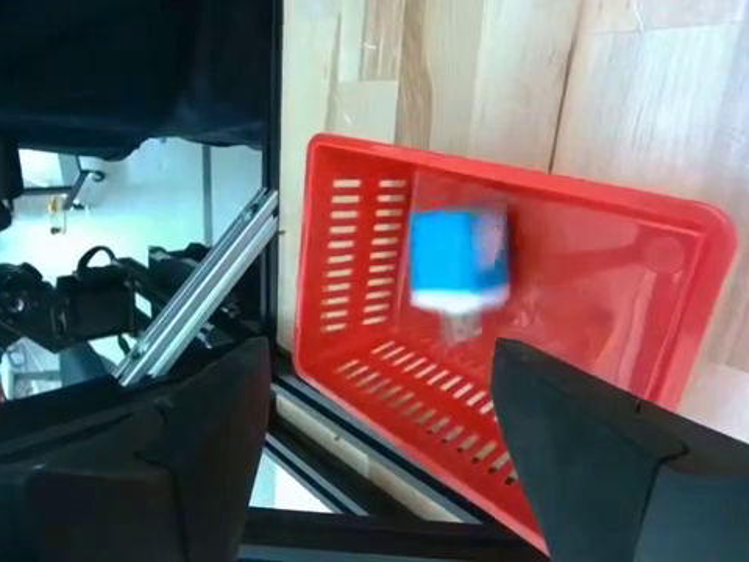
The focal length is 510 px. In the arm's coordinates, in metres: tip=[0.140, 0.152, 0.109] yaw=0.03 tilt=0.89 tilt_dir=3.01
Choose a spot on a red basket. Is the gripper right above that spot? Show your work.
Red basket: pixel (623, 250)
Going straight down, the gripper lands at: (624, 283)
Error right in the picture ≈ -0.002 m
Error up in the picture ≈ 0.012 m
Picture right, in the arm's axes = (cos(yaw), sin(yaw)) = (cos(0.03), sin(0.03)) = (1.000, 0.030)
Picture up, in the arm's axes = (-sin(yaw), cos(yaw)) = (-0.030, 1.000)
Move = error right · picture right + error up · picture up = -0.002 · (1.000, 0.030) + 0.012 · (-0.030, 1.000) = (-0.002, 0.012) m
Goal = tip + move = (0.140, 0.152) + (-0.002, 0.012) = (0.138, 0.164) m
Distance to move = √((-0.002)² + 0.012²) = 0.012 m
Lined up (within 0.02 m)? 0.012 < 0.02, so yes
